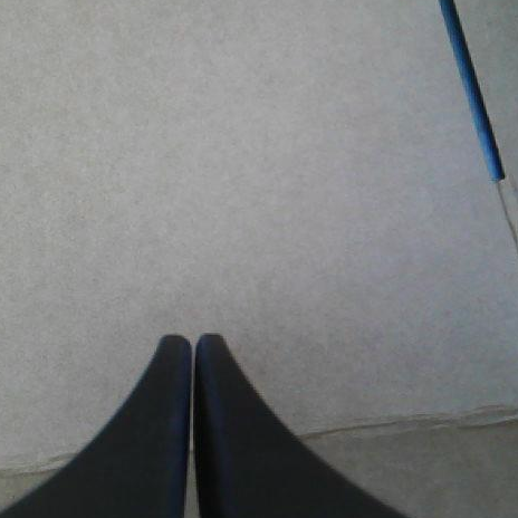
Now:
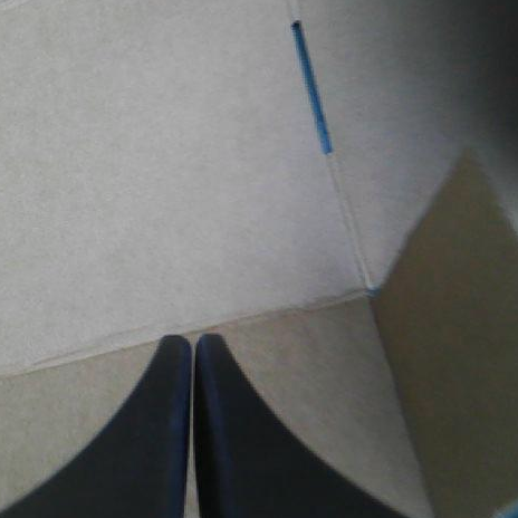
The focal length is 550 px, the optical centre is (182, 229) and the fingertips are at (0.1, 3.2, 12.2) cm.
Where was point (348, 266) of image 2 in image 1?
out of view
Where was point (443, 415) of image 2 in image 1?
out of view
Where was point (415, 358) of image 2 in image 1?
out of view
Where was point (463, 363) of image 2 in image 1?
out of view
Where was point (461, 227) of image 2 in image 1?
out of view
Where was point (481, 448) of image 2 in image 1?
out of view
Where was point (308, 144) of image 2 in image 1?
[466, 165]
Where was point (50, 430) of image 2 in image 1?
out of view
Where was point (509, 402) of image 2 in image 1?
out of view
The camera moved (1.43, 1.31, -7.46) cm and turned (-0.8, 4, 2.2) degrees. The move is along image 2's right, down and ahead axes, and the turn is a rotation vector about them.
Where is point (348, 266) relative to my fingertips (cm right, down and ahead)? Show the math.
Same point in image 1: out of view, so can't triangulate
Depth by eye ≈ 22.9 cm
Right of the camera = (x − centre x) × depth ÷ focal length = (348 − 182) × 22.9 ÷ 550 = 6.9 cm
Down from the camera = (y − centre y) × depth ÷ focal length = (266 − 229) × 22.9 ÷ 550 = 1.5 cm
Offset = (right, down, depth) − fingertips = (6.9, 1.5, 22.9) − (0.1, 3.2, 12.2) = (6.8, -1.7, 10.7) cm
Between the fingers? no
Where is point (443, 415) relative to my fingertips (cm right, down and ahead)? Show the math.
Same point in image 1: out of view, so can't triangulate
Depth by eye ≈ 17.6 cm
Right of the camera ≈ 8.2 cm
Down from the camera ≈ 5.9 cm
Offset = (right, down, depth) − fingertips = (8.2, 5.9, 17.6) − (0.1, 3.2, 12.2) = (8.1, 2.7, 5.4) cm
Between the fingers? no
